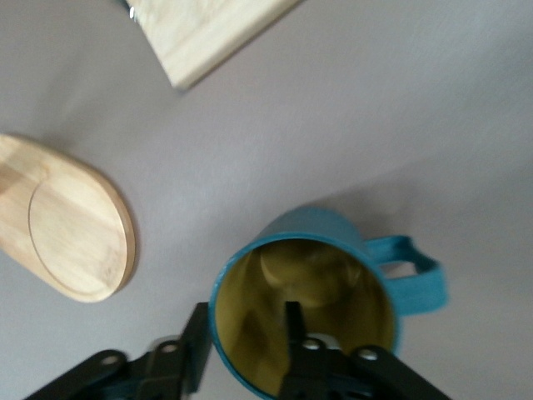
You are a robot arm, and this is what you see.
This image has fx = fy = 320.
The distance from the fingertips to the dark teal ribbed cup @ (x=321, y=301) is 76 millimetres.
